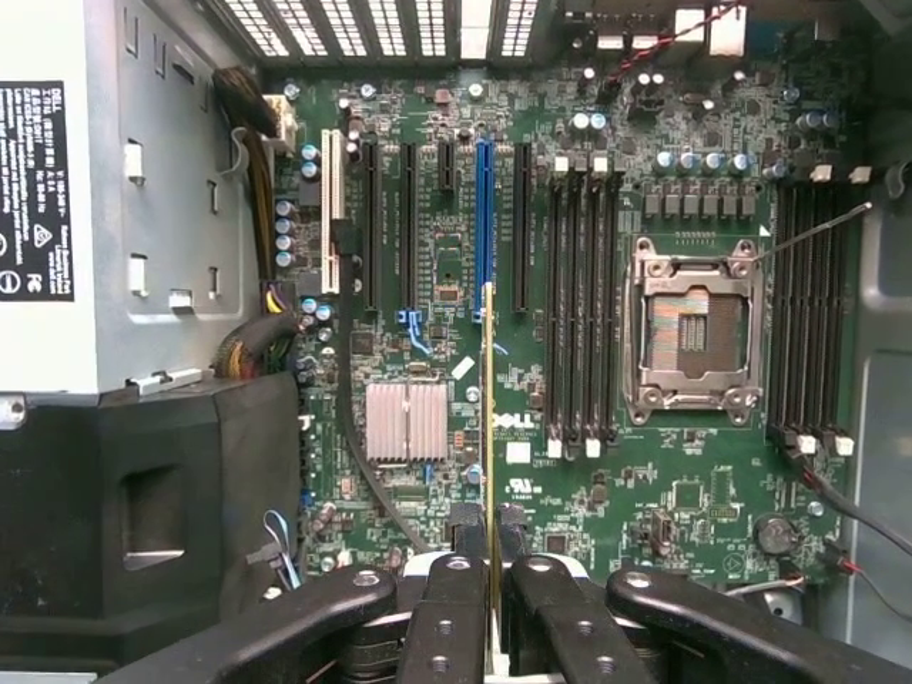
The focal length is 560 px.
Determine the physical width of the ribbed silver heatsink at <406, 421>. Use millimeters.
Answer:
43mm
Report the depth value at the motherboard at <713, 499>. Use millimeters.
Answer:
318mm
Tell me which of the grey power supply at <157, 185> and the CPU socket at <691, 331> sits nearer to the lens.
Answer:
The grey power supply
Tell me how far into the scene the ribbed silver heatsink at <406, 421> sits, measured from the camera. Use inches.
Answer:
12.2in
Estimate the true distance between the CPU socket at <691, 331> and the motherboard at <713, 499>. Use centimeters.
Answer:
9.7cm
